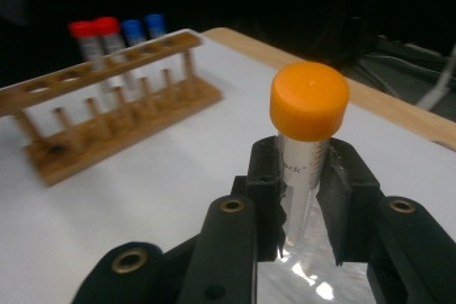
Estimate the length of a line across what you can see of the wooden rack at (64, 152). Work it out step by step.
Actual span ≈ 22.5 cm
Edges: (28, 136), (201, 78)
Apparent span = sqrt((201 - 28)^2 + (136 - 78)^2) = 182 px
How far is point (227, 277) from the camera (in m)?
0.049
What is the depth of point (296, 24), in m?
1.544
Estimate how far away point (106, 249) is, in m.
0.255
